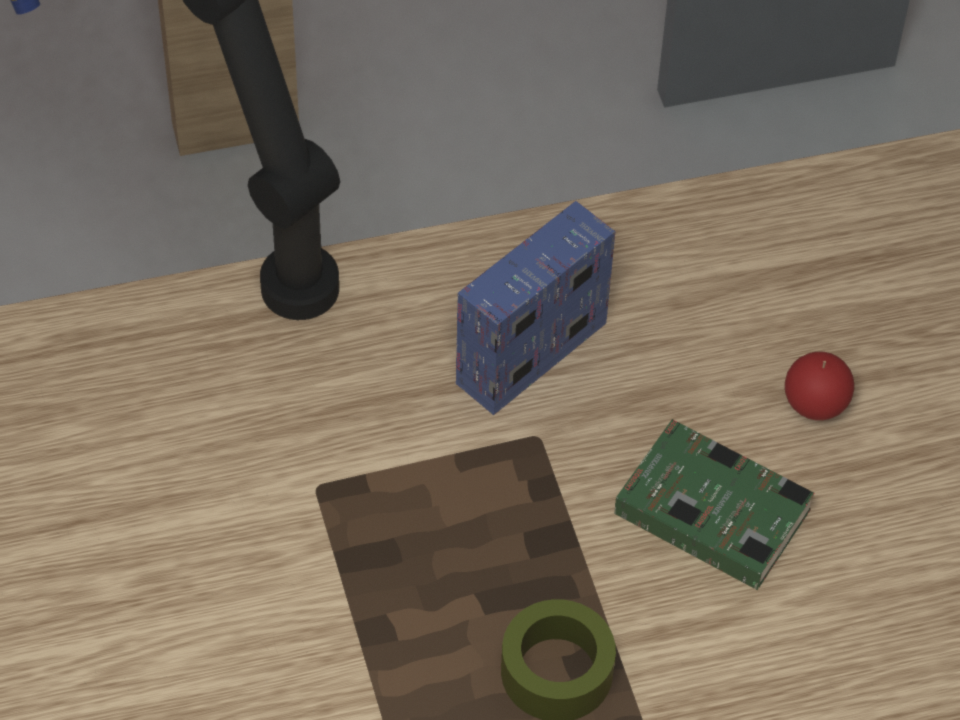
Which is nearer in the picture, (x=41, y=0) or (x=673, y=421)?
(x=673, y=421)

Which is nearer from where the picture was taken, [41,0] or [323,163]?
[323,163]

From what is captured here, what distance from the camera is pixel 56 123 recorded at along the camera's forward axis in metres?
4.214

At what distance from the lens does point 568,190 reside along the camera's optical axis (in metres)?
4.153

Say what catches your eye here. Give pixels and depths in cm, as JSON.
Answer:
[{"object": "book", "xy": [714, 504], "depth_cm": 271.3}]

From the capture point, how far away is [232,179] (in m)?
4.152

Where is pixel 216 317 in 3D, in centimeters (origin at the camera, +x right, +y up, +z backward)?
(-29.3, 4.7, -288.2)

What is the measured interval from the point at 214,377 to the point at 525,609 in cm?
46.4

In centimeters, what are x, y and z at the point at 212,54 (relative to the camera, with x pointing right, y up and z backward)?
(-41.3, 47.1, -400.2)

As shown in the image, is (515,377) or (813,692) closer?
(813,692)

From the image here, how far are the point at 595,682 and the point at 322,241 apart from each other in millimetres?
1637

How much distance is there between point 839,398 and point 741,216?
1.004 feet

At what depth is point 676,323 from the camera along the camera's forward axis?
289.0cm

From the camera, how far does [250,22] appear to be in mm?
2596

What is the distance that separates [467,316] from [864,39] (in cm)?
172.3

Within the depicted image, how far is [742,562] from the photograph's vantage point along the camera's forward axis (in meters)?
2.672

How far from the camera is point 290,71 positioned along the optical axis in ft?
13.378

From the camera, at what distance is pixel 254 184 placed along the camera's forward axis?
2736 mm
